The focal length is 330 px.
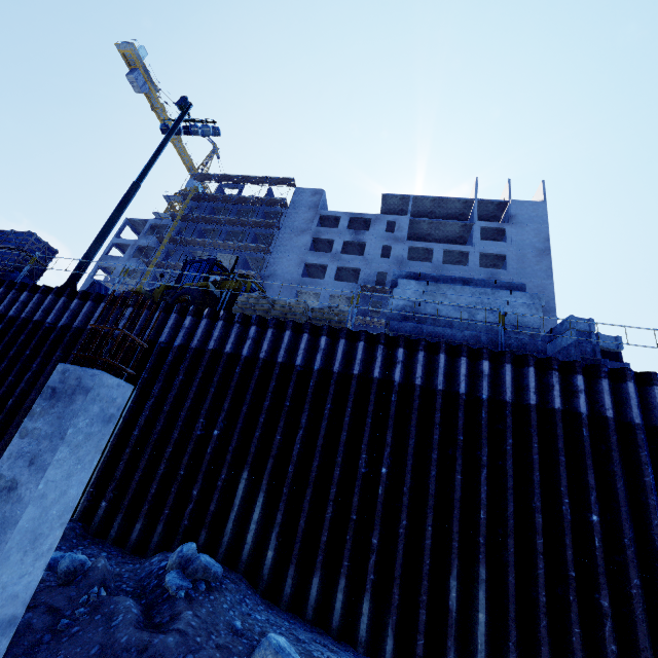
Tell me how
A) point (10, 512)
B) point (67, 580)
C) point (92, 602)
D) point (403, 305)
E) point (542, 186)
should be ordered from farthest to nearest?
point (542, 186) → point (403, 305) → point (67, 580) → point (92, 602) → point (10, 512)

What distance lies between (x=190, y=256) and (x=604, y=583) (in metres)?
47.6

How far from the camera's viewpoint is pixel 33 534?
3344 mm

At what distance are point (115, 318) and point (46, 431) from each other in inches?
285

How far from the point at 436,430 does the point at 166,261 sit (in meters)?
44.3

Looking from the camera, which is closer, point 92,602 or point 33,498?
point 33,498

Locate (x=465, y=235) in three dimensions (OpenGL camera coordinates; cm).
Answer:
(1746, 1192, -4216)

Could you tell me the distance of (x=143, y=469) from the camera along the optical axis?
7680 millimetres

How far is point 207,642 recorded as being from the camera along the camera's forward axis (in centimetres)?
429

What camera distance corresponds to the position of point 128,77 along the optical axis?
50.6 m

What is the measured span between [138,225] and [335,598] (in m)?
55.2

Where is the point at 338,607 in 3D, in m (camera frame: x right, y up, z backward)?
(0.18, -5.16, -6.11)

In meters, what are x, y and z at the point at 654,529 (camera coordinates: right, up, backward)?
(6.01, -3.71, -6.07)

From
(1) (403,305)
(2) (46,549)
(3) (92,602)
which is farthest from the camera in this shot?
(1) (403,305)

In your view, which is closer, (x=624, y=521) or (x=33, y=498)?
(x=33, y=498)

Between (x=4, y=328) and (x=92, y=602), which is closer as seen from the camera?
(x=92, y=602)

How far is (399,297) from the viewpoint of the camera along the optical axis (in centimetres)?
974

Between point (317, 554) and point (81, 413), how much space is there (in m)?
5.19

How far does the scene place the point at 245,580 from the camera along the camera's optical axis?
6.32 m

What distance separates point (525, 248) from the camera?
123ft

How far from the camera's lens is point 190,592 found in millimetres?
5242

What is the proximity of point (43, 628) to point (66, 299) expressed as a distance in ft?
29.6

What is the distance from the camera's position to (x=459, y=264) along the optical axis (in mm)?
41281
